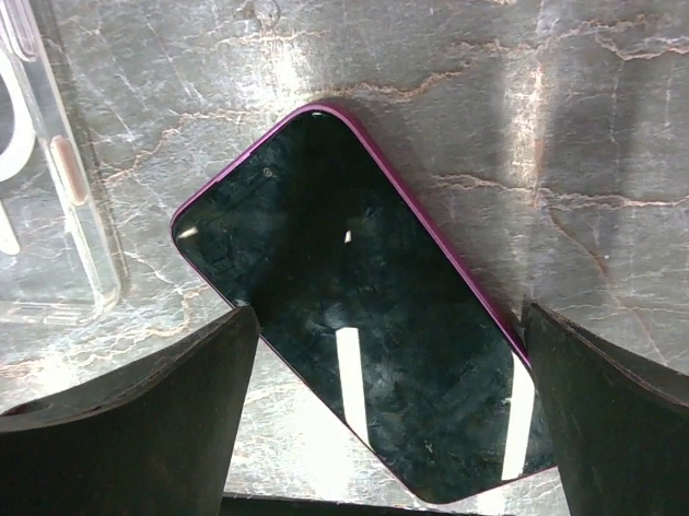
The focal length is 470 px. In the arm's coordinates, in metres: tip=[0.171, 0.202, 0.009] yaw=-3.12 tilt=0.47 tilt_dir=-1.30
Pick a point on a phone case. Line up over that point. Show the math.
Phone case: pixel (23, 250)
Spot straight below the gripper: (390, 318)
Offset right in the picture ≈ -0.129 m
Offset up in the picture ≈ 0.016 m
Picture right, in the arm's axes = (cos(yaw), sin(yaw)) = (cos(-3.12), sin(-3.12)) = (-1.000, -0.022)
Picture up, in the arm's axes = (-sin(yaw), cos(yaw)) = (0.022, -1.000)
Move = offset right × picture right + offset up × picture up = -0.129 × (-1.000, -0.022) + 0.016 × (0.022, -1.000) = (0.129, -0.013) m
Goal = tip + move = (0.171, 0.202) + (0.129, -0.013) = (0.300, 0.189) m
Distance to move = √(0.129² + (-0.013)²) = 0.130 m
Lined up to begin with (within 0.02 m)? 0.130 ≥ 0.02, so no
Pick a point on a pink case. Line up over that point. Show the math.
Pink case: pixel (316, 106)
Spot straight below the gripper: (390, 318)
Offset right in the picture ≈ -0.019 m
Offset up in the picture ≈ 0.064 m
Picture right, in the arm's axes = (cos(yaw), sin(yaw)) = (cos(-3.12), sin(-3.12)) = (-1.000, -0.022)
Picture up, in the arm's axes = (-sin(yaw), cos(yaw)) = (0.022, -1.000)
Move = offset right × picture right + offset up × picture up = -0.019 × (-1.000, -0.022) + 0.064 × (0.022, -1.000) = (0.020, -0.064) m
Goal = tip + move = (0.171, 0.202) + (0.020, -0.064) = (0.191, 0.138) m
Distance to move = √(0.020² + (-0.064)²) = 0.067 m
Lined up to begin with (within 0.02 m)? 0.067 ≥ 0.02, so no
